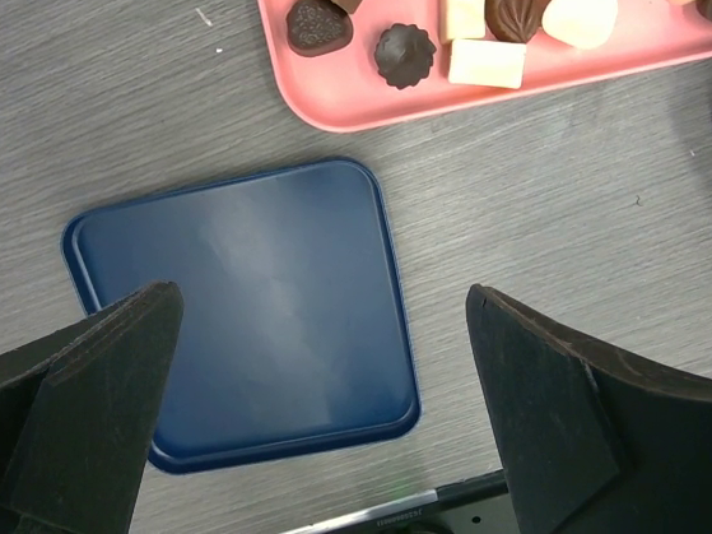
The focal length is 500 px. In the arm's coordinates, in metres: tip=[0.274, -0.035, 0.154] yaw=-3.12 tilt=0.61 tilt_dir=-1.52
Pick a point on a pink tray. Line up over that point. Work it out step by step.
Pink tray: pixel (336, 91)
Where the gripper would land: (330, 198)
Offset right in the image ≈ 0.003 m
Offset up in the image ≈ 0.059 m
Image right, in the arm's axes = (cos(yaw), sin(yaw)) = (cos(-3.12), sin(-3.12)) = (-1.000, -0.022)
Image up, in the arm's axes = (-sin(yaw), cos(yaw)) = (0.022, -1.000)
Move = offset right × image right + offset up × image up = 0.003 × (-1.000, -0.022) + 0.059 × (0.022, -1.000) = (-0.002, -0.059) m
Target = tip + move = (0.274, -0.035) + (-0.002, -0.059) = (0.272, -0.094) m
Distance to move = √((-0.002)² + (-0.059)²) = 0.059 m
Lined up before moving (within 0.02 m)? 0.059 ≥ 0.02, so no
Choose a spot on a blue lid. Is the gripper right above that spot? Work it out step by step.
Blue lid: pixel (291, 365)
Where the gripper would land: (330, 198)
Offset right in the image ≈ -0.025 m
Offset up in the image ≈ -0.108 m
Image right, in the arm's axes = (cos(yaw), sin(yaw)) = (cos(-3.12), sin(-3.12)) = (-1.000, -0.022)
Image up, in the arm's axes = (-sin(yaw), cos(yaw)) = (0.022, -1.000)
Move = offset right × image right + offset up × image up = -0.025 × (-1.000, -0.022) + (-0.108) × (0.022, -1.000) = (0.023, 0.109) m
Target = tip + move = (0.274, -0.035) + (0.023, 0.109) = (0.297, 0.074) m
Distance to move = √(0.023² + 0.109²) = 0.111 m
Lined up (within 0.02 m)? 0.111 ≥ 0.02, so no
